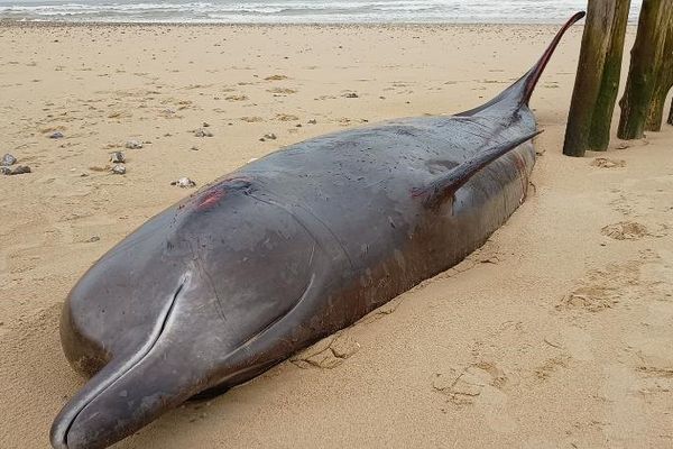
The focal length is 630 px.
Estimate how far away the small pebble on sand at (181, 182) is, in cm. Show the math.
Endpoints: (170, 183), (196, 183)
Actual span ≈ 17.3 cm
Apparent span = 196 - 170 = 26 px
Distance = focal length · actual span / apparent span = 630 · 17.3 / 26 = 419.2 cm
